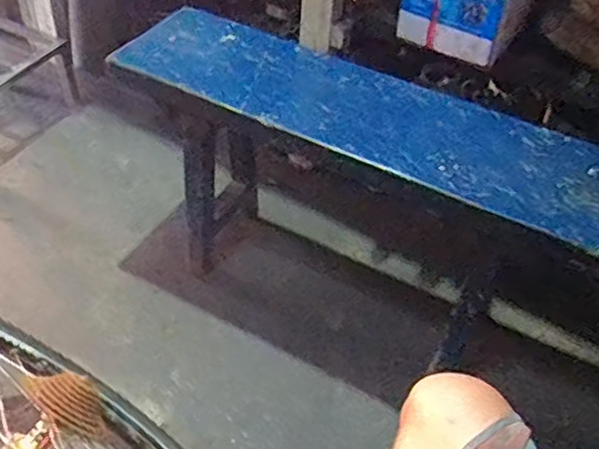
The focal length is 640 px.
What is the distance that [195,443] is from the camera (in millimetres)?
1083

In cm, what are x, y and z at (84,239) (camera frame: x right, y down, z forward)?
(-45.0, 3.2, 134.4)

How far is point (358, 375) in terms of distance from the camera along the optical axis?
1248 millimetres

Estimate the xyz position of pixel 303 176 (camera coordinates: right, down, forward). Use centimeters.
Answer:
(0.9, -10.7, 142.4)

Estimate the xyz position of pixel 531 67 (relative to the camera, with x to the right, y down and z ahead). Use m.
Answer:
(0.415, -0.281, 1.137)

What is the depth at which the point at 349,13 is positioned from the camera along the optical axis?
1.260m

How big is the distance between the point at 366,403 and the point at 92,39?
113.1 cm

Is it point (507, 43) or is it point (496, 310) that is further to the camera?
point (496, 310)

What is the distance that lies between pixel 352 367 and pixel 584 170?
57.5cm

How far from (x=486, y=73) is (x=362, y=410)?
0.670 meters

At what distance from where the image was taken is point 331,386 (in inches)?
45.56

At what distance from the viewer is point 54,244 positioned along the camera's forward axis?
1.329 meters

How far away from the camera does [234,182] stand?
1414mm

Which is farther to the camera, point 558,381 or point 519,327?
point 519,327

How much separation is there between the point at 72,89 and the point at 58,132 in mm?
125

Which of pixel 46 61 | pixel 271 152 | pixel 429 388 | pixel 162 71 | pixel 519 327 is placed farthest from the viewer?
pixel 46 61

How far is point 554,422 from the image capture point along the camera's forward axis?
3.682ft

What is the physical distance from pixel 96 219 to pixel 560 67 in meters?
0.966

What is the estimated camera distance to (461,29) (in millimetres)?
1097

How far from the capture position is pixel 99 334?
1.207m

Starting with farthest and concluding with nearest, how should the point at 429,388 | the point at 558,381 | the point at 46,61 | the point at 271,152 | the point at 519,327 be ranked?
the point at 46,61, the point at 271,152, the point at 519,327, the point at 558,381, the point at 429,388

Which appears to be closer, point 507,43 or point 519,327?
point 507,43

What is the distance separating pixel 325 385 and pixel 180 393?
25.9 cm
